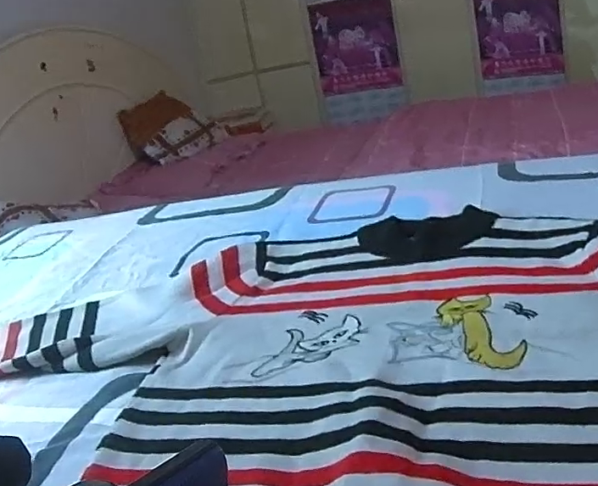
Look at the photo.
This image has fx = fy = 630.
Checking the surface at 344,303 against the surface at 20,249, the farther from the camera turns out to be the surface at 20,249.
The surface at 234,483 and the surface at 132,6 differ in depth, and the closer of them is the surface at 234,483.
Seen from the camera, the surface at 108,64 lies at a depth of 2.226 metres.
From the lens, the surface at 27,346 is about 0.666 metres away.
